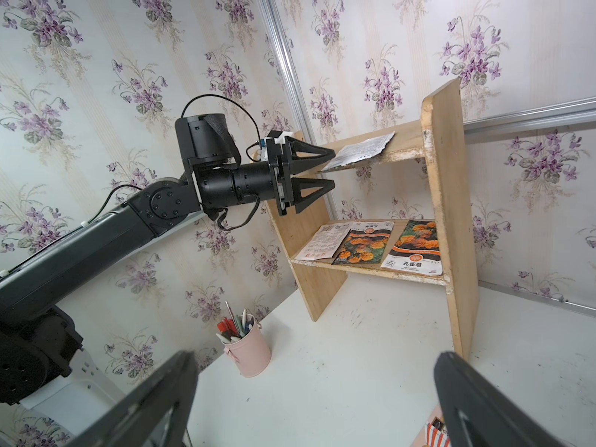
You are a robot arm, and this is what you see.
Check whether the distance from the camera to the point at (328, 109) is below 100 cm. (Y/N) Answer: Y.
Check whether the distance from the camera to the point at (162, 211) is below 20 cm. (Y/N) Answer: N.
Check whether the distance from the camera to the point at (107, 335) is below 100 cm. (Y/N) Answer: Y.
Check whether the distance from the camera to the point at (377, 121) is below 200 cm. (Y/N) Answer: Y.
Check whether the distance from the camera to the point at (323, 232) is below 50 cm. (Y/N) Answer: N.
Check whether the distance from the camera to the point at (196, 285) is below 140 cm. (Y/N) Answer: Y.
